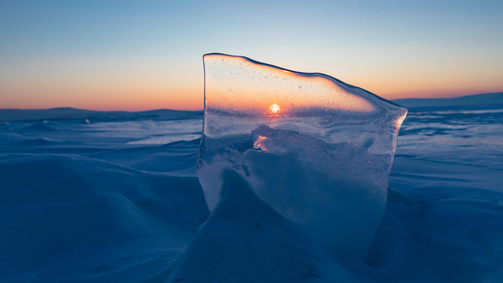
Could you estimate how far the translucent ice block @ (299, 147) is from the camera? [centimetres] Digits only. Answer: 83.5
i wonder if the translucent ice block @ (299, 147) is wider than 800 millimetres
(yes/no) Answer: no
